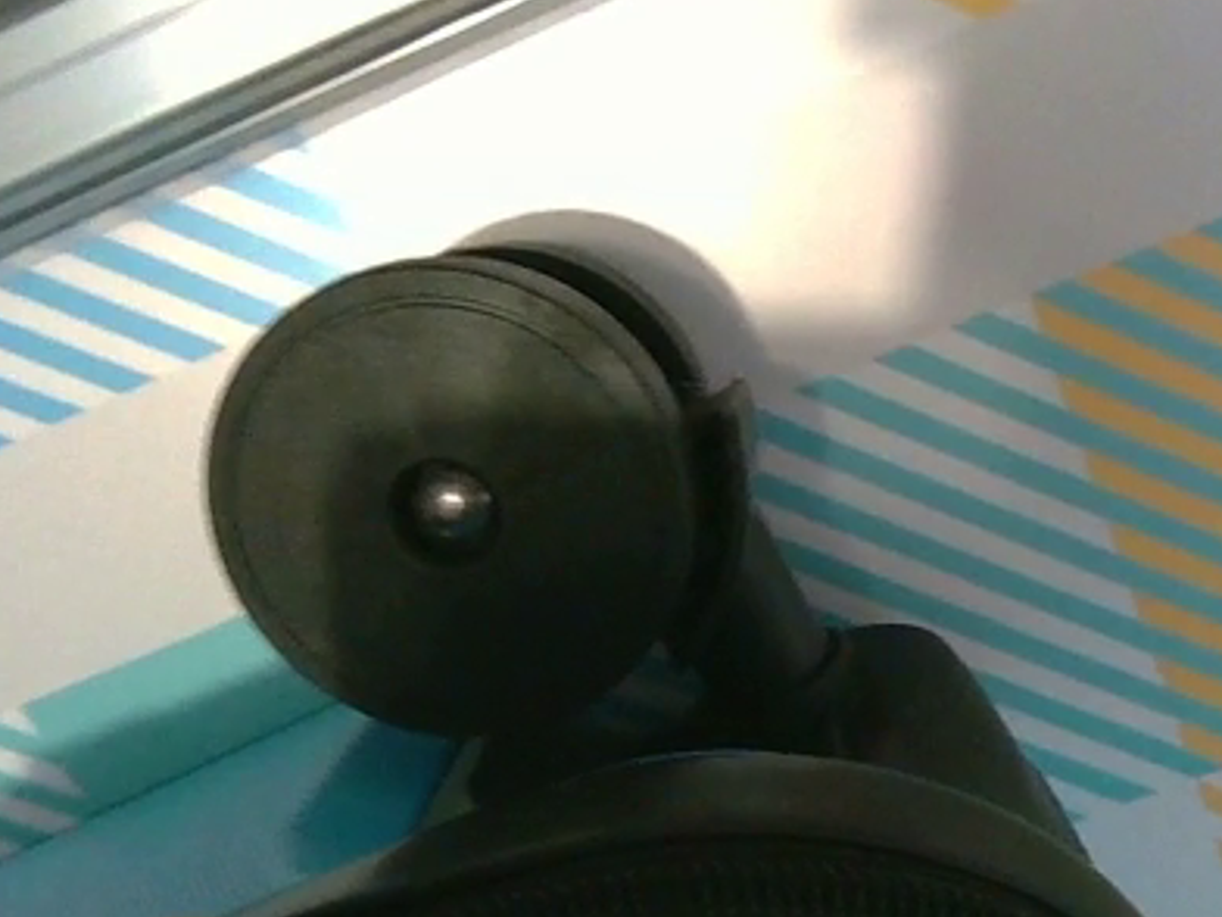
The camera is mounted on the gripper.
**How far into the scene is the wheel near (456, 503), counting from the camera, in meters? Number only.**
0.145

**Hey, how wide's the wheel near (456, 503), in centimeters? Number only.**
5.8

